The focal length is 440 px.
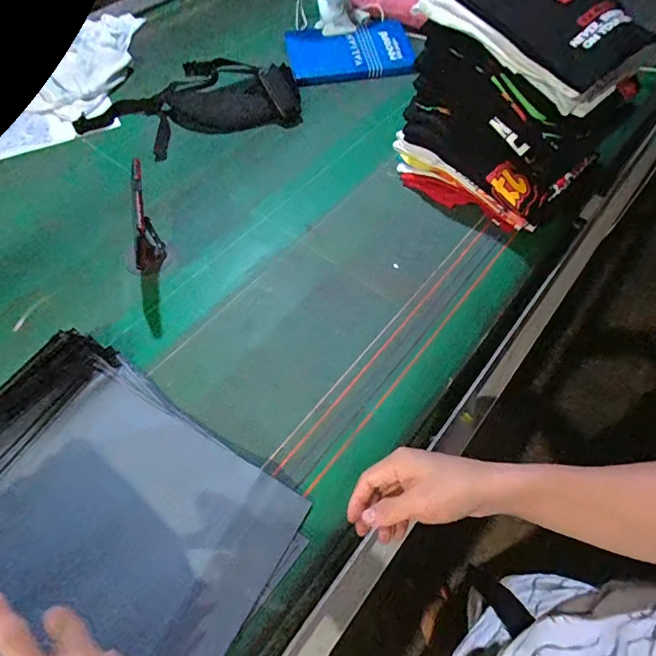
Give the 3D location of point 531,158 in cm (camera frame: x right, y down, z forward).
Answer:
(30.2, -25.2, 65.9)

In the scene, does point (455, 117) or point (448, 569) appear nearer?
point (455, 117)

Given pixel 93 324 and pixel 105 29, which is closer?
pixel 93 324

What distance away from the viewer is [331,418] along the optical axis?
0.604 metres

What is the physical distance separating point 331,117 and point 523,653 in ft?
3.039

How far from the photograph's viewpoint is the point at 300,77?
39.28 inches

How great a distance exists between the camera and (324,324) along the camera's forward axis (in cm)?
69.1

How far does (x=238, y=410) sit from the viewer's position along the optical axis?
0.607 m

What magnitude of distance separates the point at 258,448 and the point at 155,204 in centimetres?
47.0

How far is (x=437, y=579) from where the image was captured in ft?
3.912

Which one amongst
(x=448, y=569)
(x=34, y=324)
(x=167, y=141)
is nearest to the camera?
(x=34, y=324)

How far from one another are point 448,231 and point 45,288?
66.4 centimetres

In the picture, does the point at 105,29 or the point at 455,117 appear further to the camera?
the point at 105,29

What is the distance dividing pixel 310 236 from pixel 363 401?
0.305 metres

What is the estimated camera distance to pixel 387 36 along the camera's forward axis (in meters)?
1.019

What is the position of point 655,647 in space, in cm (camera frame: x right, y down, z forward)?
(20.7, 20.1, 28.0)

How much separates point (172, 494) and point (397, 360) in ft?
1.138

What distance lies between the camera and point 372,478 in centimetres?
42.8

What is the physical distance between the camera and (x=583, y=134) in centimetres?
63.4

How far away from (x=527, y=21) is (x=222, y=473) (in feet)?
2.429

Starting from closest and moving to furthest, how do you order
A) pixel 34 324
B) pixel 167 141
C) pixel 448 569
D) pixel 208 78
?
pixel 34 324 → pixel 167 141 → pixel 208 78 → pixel 448 569

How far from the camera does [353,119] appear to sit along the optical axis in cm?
93.1

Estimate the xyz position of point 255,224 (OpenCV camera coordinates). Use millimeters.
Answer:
(-127, -182, 779)
